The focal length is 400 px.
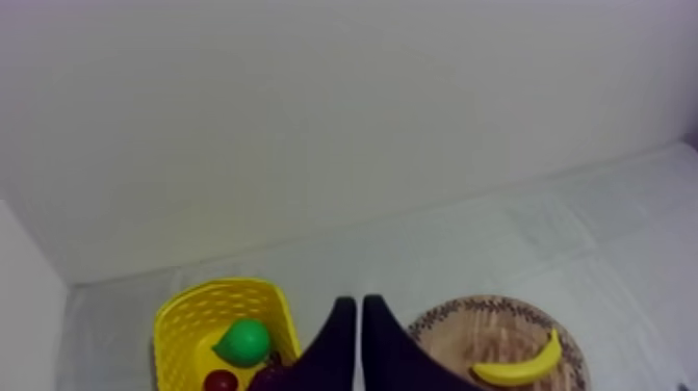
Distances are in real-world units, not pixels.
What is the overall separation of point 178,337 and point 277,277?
227mm

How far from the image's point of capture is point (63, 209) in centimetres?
52.9

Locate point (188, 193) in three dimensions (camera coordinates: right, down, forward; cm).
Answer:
(-24.8, -0.3, 58.9)

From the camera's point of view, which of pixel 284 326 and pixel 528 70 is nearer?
pixel 284 326

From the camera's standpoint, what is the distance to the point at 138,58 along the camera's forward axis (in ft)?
1.48

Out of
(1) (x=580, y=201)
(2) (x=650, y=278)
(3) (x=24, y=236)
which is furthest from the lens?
(1) (x=580, y=201)

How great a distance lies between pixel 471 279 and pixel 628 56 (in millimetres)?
583

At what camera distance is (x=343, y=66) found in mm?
542

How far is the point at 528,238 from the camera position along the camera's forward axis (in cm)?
72.7

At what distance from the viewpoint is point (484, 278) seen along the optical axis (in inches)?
26.28

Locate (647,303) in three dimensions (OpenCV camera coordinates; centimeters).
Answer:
(55.0, 19.7, 57.0)

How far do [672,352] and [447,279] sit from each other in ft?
1.48

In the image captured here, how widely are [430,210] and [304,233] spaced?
0.25 metres

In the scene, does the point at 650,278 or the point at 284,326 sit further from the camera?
the point at 650,278

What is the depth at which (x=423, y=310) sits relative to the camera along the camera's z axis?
62.7 centimetres

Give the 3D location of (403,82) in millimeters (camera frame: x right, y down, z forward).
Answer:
(81, -169, 583)

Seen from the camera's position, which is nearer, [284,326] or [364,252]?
[284,326]

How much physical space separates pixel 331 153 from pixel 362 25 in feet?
0.67

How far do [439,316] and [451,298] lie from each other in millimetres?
51

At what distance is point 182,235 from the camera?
63.1 cm

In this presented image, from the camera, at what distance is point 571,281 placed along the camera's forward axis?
0.64 meters

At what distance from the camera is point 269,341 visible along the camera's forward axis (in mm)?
546

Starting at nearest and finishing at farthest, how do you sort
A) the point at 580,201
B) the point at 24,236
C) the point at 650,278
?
the point at 24,236 → the point at 650,278 → the point at 580,201
